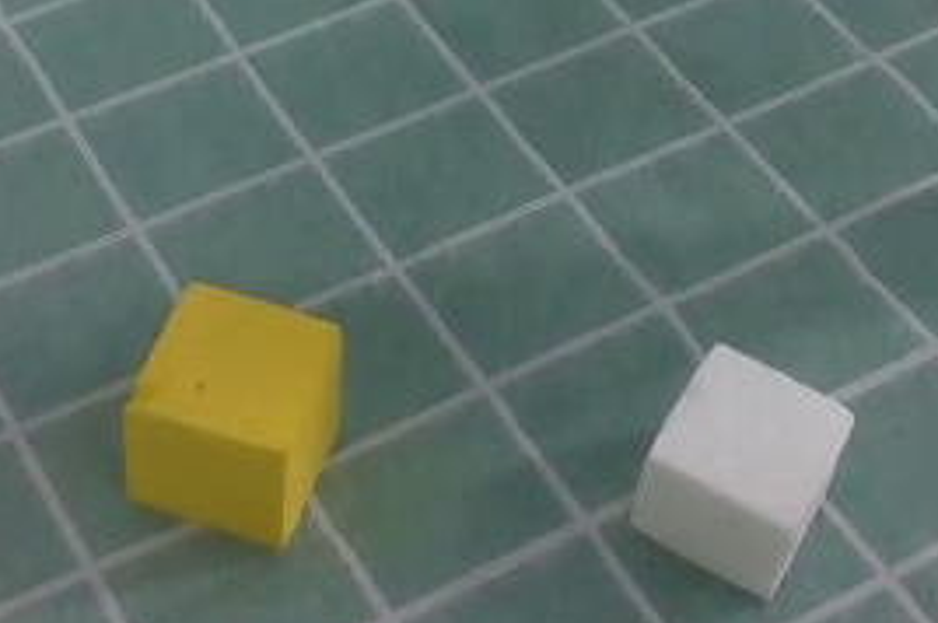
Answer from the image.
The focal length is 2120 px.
<question>Turning the photo upside down by flipping it top to bottom, on which side would the white cube at pixel (747, 446) appear, left or right?</question>
<answer>Right</answer>
<question>If this photo were placed immediately to the right of another photo, would the white cube at pixel (747, 446) be closer to the join than to this photo's outer edge?</question>
<answer>No</answer>
<question>As a diptych made by cutting this image in two, which panel omits the yellow block at pixel (232, 411), right or left?</question>
<answer>Right</answer>
<question>Would the yellow block at pixel (232, 411) have to move leftward in the picture to reach its centre?</question>
<answer>No</answer>
